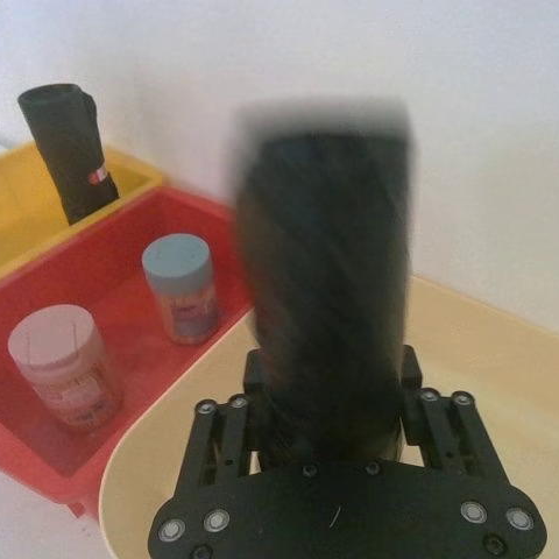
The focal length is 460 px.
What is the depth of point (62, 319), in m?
0.286
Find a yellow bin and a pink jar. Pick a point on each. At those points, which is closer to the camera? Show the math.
Yellow bin: at (1, 216), depth ~ 48.0 cm
Pink jar: at (56, 346), depth ~ 27.2 cm
Comparison: 27.2 < 48.0
Closer to the camera: pink jar
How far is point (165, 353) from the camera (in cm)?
37.1
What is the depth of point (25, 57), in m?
0.499
